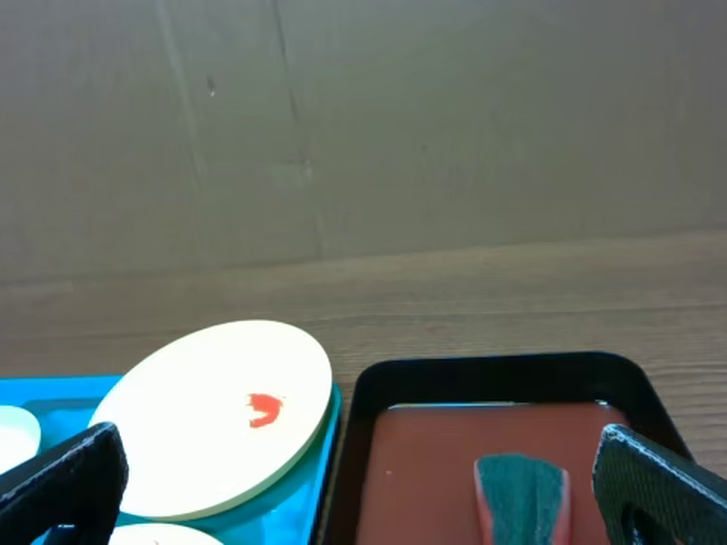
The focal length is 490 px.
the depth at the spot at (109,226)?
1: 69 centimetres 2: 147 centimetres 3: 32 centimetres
1
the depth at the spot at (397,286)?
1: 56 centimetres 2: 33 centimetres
1
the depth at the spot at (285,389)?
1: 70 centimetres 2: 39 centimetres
2
